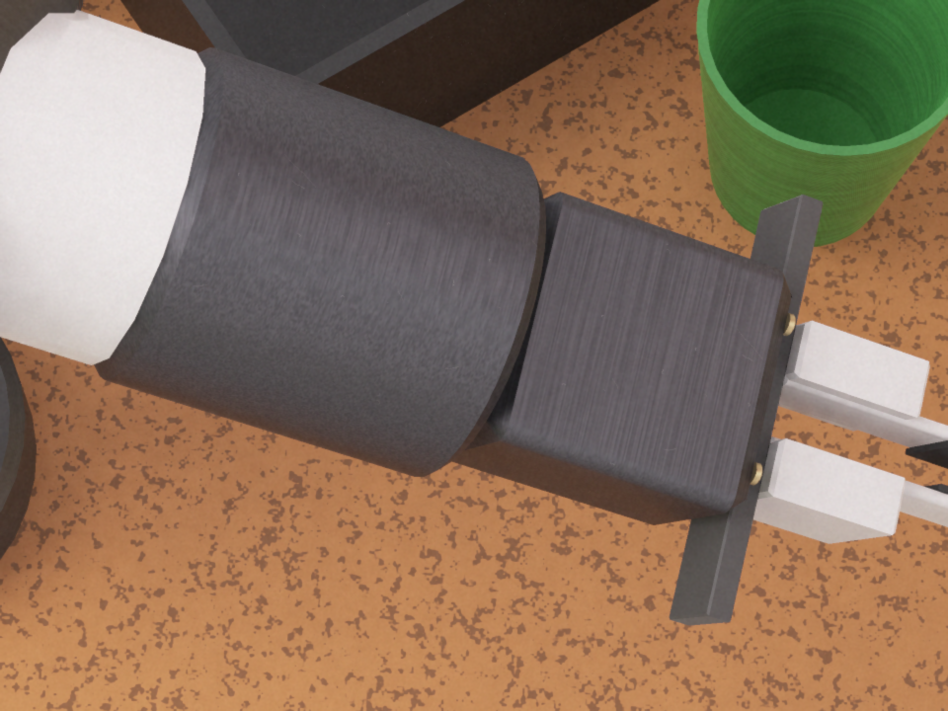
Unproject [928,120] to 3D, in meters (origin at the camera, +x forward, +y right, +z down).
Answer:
(0.817, 0.131, -0.068)

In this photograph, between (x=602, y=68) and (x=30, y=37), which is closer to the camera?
(x=30, y=37)

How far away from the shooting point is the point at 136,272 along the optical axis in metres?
0.55

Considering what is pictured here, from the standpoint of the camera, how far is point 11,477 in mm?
833

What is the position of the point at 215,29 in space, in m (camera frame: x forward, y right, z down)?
(0.842, -0.077, -0.097)

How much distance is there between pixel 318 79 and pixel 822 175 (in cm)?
15.1

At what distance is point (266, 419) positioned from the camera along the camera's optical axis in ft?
1.91

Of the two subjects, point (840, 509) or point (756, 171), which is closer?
point (840, 509)

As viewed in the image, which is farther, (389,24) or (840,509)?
(389,24)

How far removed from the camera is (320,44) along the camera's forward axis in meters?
0.92

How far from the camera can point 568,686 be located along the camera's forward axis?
0.84 m

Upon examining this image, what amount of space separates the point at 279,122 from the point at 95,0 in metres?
0.38

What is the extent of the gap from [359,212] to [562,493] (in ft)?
0.31

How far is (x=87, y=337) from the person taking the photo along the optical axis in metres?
0.56

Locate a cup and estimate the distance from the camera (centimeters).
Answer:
(820, 99), 91.7 centimeters

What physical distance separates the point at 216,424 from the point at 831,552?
0.19 meters

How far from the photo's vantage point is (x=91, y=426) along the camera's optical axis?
87.4cm

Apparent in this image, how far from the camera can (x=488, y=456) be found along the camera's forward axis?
605mm
